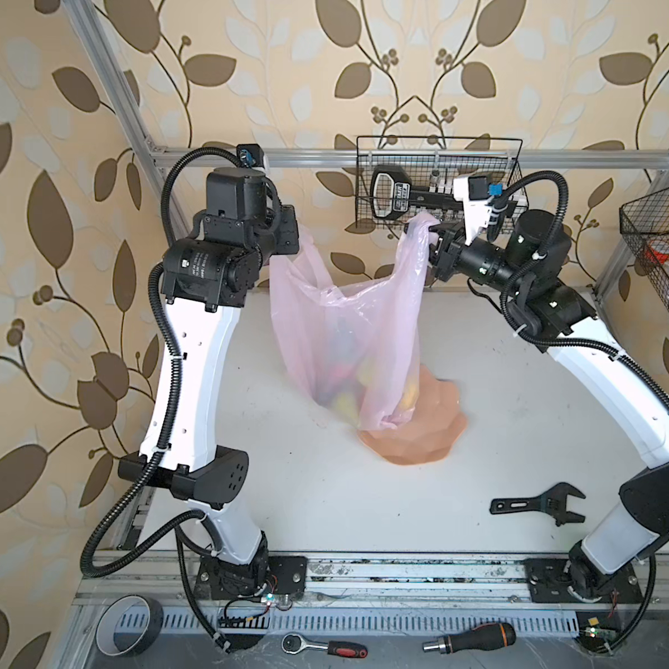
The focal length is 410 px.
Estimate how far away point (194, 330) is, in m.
0.422
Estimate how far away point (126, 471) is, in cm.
43.2
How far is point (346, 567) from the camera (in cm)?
77.3
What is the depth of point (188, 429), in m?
0.425
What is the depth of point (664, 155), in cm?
92.7
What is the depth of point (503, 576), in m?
0.765
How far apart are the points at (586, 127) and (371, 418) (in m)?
0.771
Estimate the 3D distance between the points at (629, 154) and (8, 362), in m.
1.243
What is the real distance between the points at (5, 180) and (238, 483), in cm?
55.3
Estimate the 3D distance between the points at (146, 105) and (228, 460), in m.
0.800
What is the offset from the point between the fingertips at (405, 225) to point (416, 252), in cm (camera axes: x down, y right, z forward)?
4.6, 1.5, -2.2
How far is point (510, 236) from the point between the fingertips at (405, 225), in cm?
17.2
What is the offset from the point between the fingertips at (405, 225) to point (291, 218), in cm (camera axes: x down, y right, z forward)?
0.5, -16.3, -5.7
